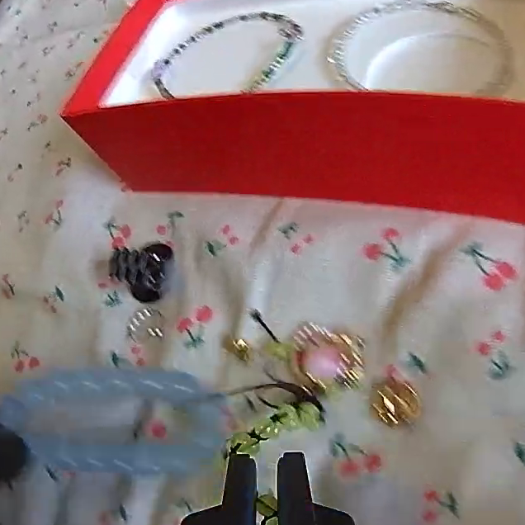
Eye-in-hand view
(1) Which side of the black hair clip, left or right in the camera view, faces away from the gold earring? Format: JSON
Solution: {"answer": "left"}
(2) If paint floods the photo upward from the bottom, does the gold earring stay clear of it longer than the black hair clip? Format: JSON
Solution: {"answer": "no"}
(3) With columns numbered from the right edge, is the column shift that would bring the gold earring to the centre positive or negative? Format: JSON
Solution: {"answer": "positive"}
(4) Using top-left origin pixel coordinates, which of the gold earring or the black hair clip has the maximum vertical coordinate? Format: JSON
Solution: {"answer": "the gold earring"}
(5) If the photo were mistakenly rotated 180 degrees and then flipped left-to-right, which side of centre would the black hair clip be on, left or right? Format: JSON
Solution: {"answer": "left"}
